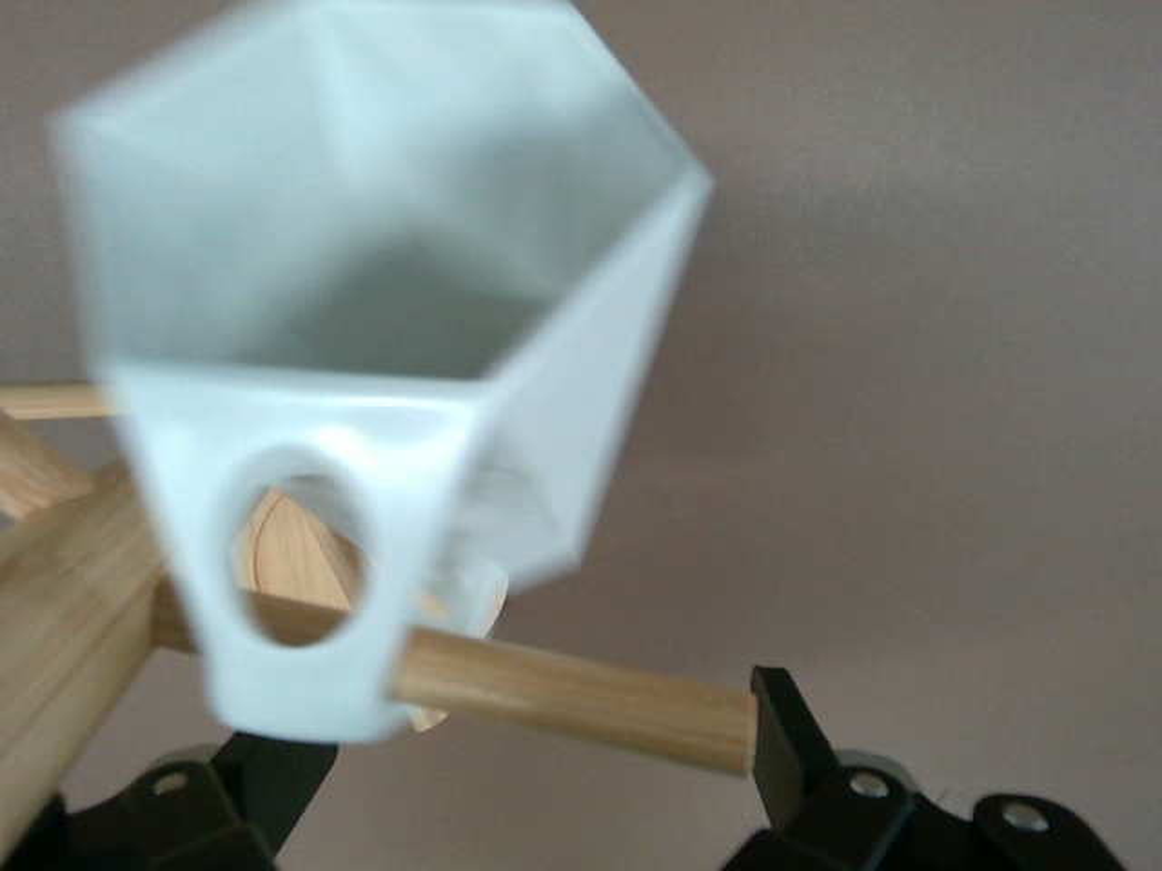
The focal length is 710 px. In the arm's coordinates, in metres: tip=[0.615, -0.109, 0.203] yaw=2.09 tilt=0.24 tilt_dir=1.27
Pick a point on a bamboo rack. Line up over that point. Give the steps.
Bamboo rack: at (86, 594)
Going straight down, the gripper lands at: (499, 461)
Error right in the image ≈ -0.060 m
Error up in the image ≈ 0.064 m, ignoring height (the point only appears below the landing spot because of the viewpoint)
Image right, in the arm's axes = (cos(yaw), sin(yaw)) = (cos(2.09), sin(2.09)) = (-0.496, 0.868)
Image up, in the arm's axes = (-sin(yaw), cos(yaw)) = (-0.868, -0.496)
Move = error right × image right + error up × image up = -0.060 × (-0.496, 0.868) + 0.064 × (-0.868, -0.496) = (-0.026, -0.084) m
Target = tip + move = (0.615, -0.109) + (-0.026, -0.084) = (0.589, -0.193) m
Length of the move = √((-0.026)² + (-0.084)²) = 0.088 m
Lined up already (within 0.02 m)? 0.088 ≥ 0.02, so no
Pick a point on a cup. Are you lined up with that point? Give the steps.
Cup: at (382, 234)
Going straight down, the gripper lands at: (499, 461)
Error right in the image ≈ -0.036 m
Error up in the image ≈ 0.109 m
Image right, in the arm's axes = (cos(yaw), sin(yaw)) = (cos(2.09), sin(2.09)) = (-0.496, 0.868)
Image up, in the arm's axes = (-sin(yaw), cos(yaw)) = (-0.868, -0.496)
Move = error right × image right + error up × image up = -0.036 × (-0.496, 0.868) + 0.109 × (-0.868, -0.496) = (-0.077, -0.085) m
Target = tip + move = (0.615, -0.109) + (-0.077, -0.085) = (0.538, -0.194) m
Length of the move = √((-0.077)² + (-0.085)²) = 0.115 m
Lined up (within 0.02 m)? 0.115 ≥ 0.02, so no
